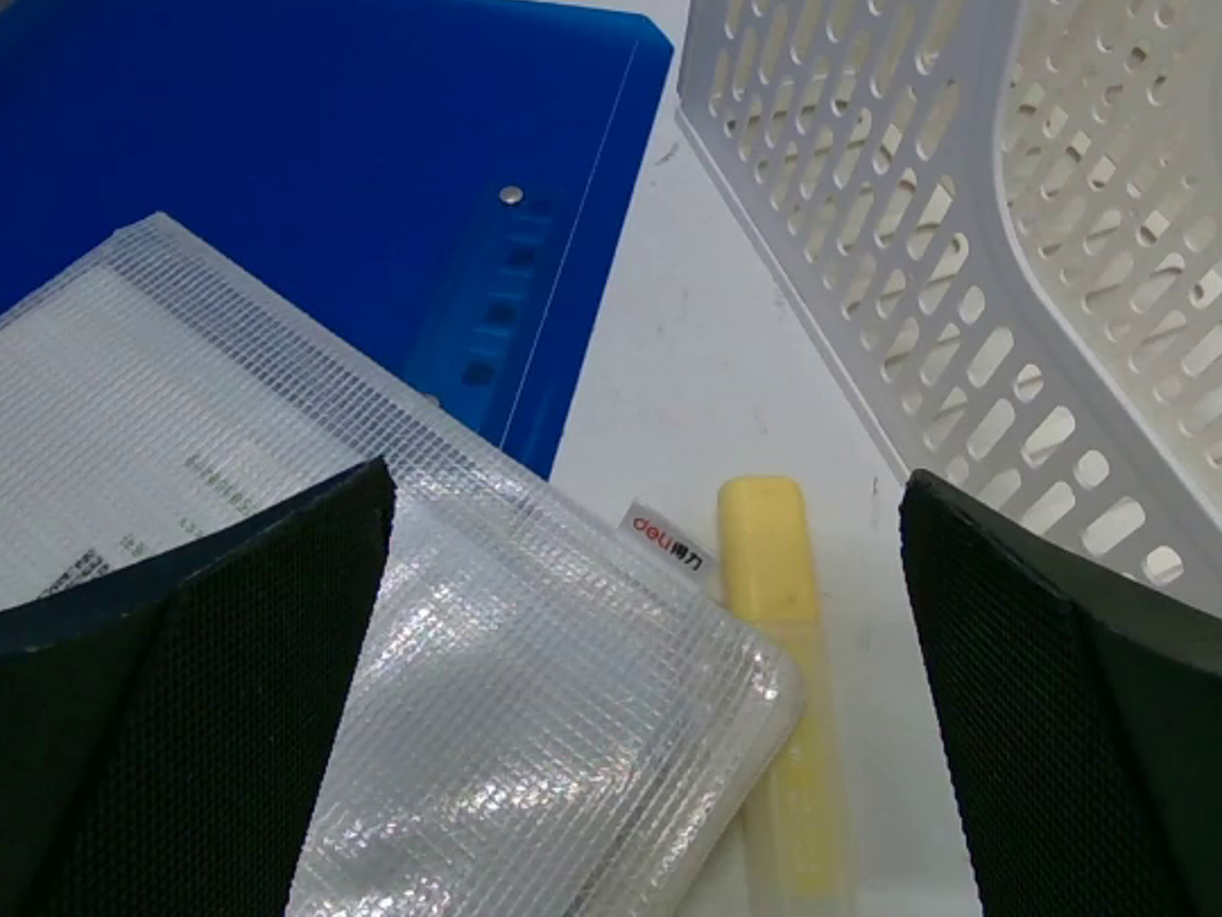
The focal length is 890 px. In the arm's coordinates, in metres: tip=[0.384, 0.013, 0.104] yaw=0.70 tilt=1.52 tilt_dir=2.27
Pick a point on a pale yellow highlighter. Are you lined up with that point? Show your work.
Pale yellow highlighter: pixel (770, 549)
Spot straight below the gripper: (614, 639)
Offset right in the picture ≈ 0.039 m
Offset up in the picture ≈ 0.028 m
Picture right, in the arm's axes = (cos(yaw), sin(yaw)) = (cos(0.70), sin(0.70)) = (0.765, 0.644)
Picture up, in the arm's axes = (-sin(yaw), cos(yaw)) = (-0.644, 0.765)
Move = offset right × picture right + offset up × picture up = 0.039 × (0.765, 0.644) + 0.028 × (-0.644, 0.765) = (0.012, 0.047) m
Goal = tip + move = (0.384, 0.013) + (0.012, 0.047) = (0.396, 0.060) m
Length of the move = √(0.012² + 0.047²) = 0.049 m
Lined up (within 0.02 m)? 0.049 ≥ 0.02, so no
